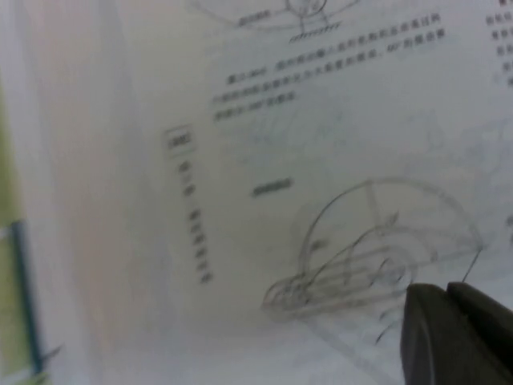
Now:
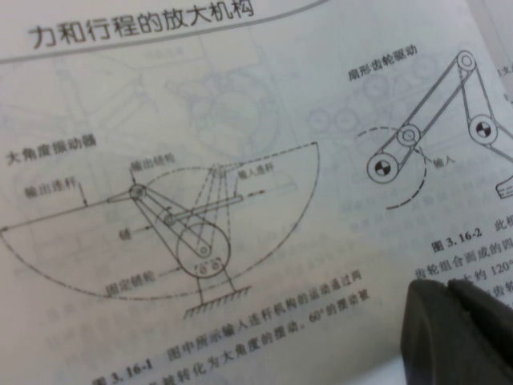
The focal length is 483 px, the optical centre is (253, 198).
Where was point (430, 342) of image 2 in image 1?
on the gripper
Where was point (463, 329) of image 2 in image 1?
on the gripper
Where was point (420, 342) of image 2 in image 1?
on the gripper
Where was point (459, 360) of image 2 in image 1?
on the gripper
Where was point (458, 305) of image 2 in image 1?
on the gripper
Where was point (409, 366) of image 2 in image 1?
on the gripper
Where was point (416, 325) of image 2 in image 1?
on the gripper
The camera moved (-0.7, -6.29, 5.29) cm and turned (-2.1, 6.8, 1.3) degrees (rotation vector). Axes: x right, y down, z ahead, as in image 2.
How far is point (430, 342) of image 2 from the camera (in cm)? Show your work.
In image 1: it moves with the camera, so can't triangulate
Estimated depth ≈ 8.7 cm
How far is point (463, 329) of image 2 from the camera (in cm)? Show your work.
In image 1: it moves with the camera, so can't triangulate
Estimated depth ≈ 8.8 cm
